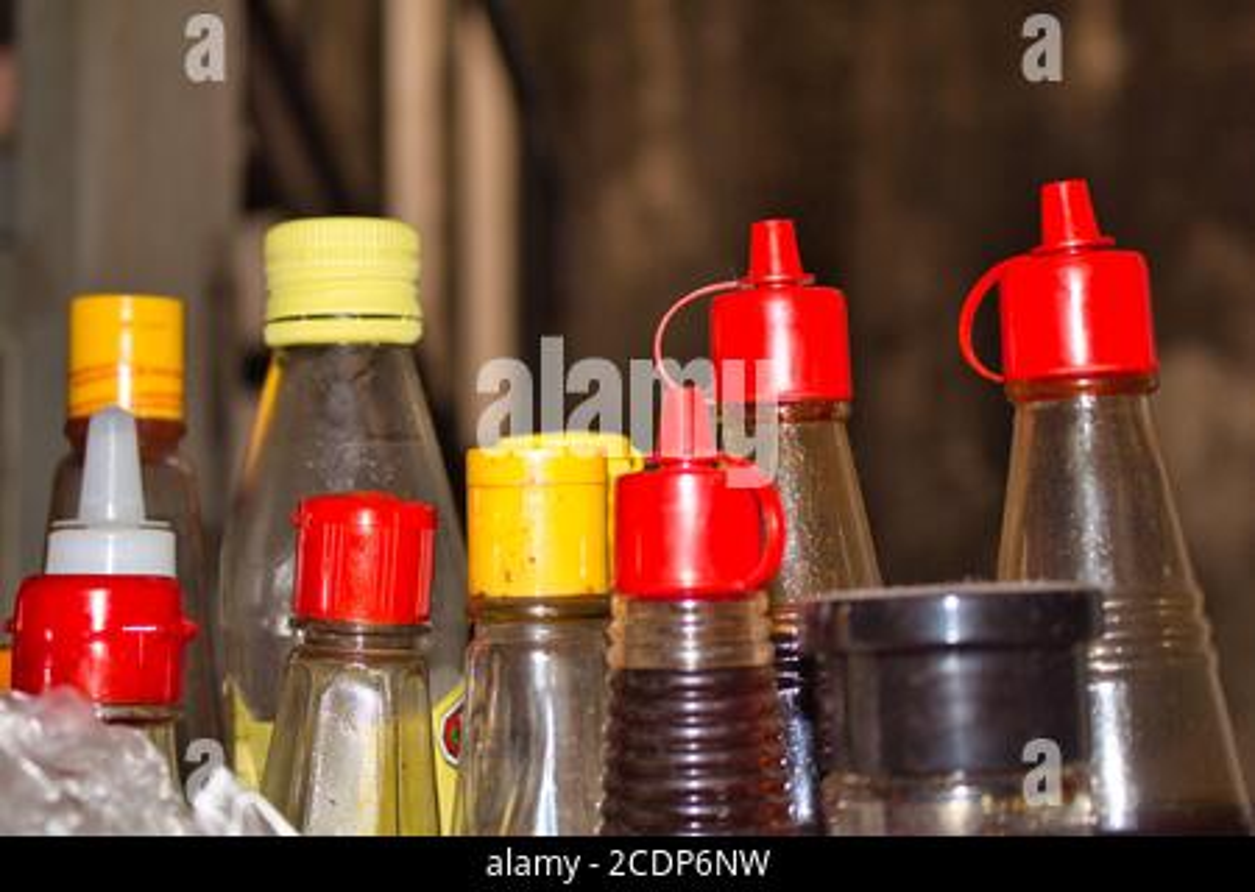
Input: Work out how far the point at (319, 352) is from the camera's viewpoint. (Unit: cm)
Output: I'd say 74.7 centimeters.
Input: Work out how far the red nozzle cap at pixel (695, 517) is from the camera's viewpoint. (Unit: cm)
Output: I'd say 61.0 centimeters.
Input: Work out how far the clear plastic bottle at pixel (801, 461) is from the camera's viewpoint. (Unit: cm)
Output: I'd say 68.9 centimeters.
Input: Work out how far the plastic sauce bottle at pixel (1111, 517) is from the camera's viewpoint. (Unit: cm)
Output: I'd say 65.9 centimeters.
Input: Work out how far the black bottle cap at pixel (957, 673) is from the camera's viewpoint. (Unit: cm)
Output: I'd say 57.5 centimeters.
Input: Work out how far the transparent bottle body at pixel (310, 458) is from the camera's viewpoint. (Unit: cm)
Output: I'd say 75.7 centimeters.
